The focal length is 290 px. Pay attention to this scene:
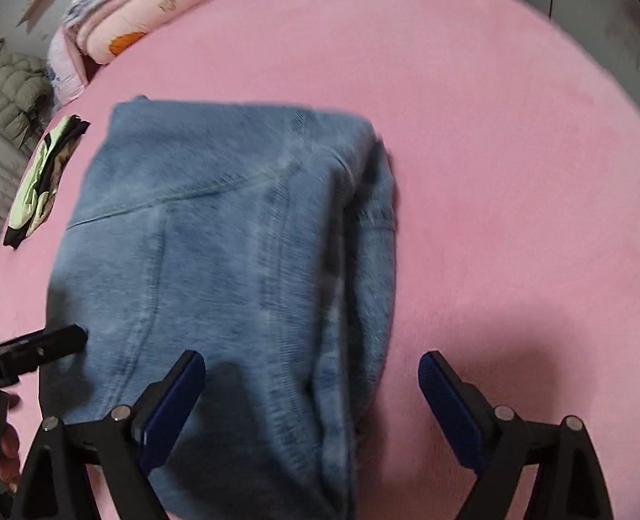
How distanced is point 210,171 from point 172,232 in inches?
1.74

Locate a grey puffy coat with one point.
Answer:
(9, 88)

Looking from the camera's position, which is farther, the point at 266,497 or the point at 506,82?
the point at 506,82

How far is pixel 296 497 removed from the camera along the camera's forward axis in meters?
0.090

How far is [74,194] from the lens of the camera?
0.333 metres

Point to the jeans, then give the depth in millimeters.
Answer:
[218, 241], 143 millimeters

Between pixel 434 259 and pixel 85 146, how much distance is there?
64.7cm

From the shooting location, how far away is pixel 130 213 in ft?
0.541

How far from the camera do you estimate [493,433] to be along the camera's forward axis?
58 millimetres

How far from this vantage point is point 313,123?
0.157 meters

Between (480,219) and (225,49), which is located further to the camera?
(225,49)

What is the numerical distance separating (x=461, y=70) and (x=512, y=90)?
0.053 meters

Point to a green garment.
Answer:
(43,181)

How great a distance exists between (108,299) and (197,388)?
0.102m

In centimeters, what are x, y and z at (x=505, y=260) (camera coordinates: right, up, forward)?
(10.2, 0.1, 13.2)

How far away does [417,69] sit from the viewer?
21.4 cm

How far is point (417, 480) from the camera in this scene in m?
0.107

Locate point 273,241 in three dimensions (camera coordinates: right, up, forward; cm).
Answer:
(-2.1, 0.8, 12.7)

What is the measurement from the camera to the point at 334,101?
0.221 m

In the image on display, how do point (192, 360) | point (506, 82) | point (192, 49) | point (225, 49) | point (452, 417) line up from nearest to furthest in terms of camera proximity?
point (452, 417)
point (192, 360)
point (506, 82)
point (225, 49)
point (192, 49)
